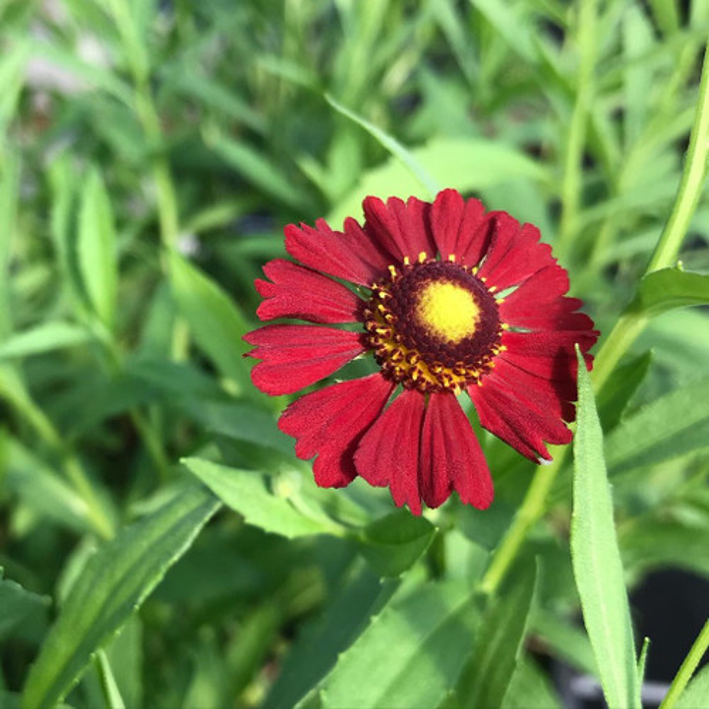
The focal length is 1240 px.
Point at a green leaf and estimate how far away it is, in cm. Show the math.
Position in the image: (443, 169)
Edge pixels: (329, 214), (525, 155)
Apparent size = sqrt((525 - 329)**2 + (214 - 155)**2) = 205 px
Actual size ~ 4.1 cm
Distance = focal length * actual size / apparent size = 1240 * 4.1 / 205 = 24.8 cm
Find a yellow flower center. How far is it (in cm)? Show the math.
Position in the image: (433, 325)
Edge pixels: (372, 284), (492, 366)
Apparent size = sqrt((492 - 372)**2 + (366 - 284)**2) = 145 px
Actual size ~ 2.1 cm
Distance = focal length * actual size / apparent size = 1240 * 2.1 / 145 = 18.0 cm
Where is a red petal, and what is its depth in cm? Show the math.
Position in the image: (394, 450)
Edge pixels: (396, 504), (404, 390)
Apparent size = sqrt((404 - 396)**2 + (504 - 390)**2) = 114 px
Actual size ~ 1.5 cm
Distance = focal length * actual size / apparent size = 1240 * 1.5 / 114 = 16.3 cm
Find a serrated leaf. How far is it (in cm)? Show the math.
Position in the image: (98, 248)
Edge pixels: (92, 170), (107, 326)
Apparent size = sqrt((107 - 92)**2 + (326 - 170)**2) = 157 px
Actual size ~ 3.2 cm
Distance = focal length * actual size / apparent size = 1240 * 3.2 / 157 = 25.3 cm
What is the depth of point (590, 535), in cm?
15.6
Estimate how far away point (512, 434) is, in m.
0.166
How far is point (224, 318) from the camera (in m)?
0.224
